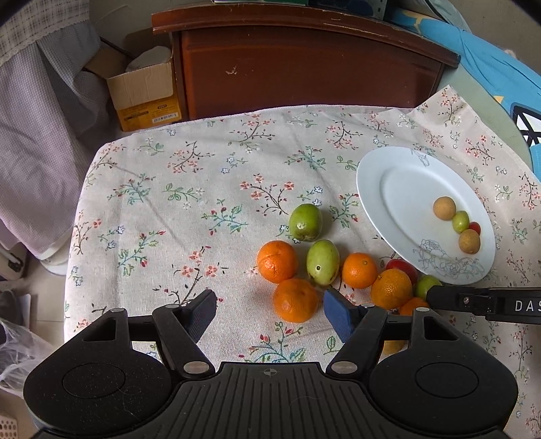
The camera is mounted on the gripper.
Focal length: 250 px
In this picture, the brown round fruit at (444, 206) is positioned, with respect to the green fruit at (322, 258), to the right.
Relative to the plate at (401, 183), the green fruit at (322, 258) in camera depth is closer.
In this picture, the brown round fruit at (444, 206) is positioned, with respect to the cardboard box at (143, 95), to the right.
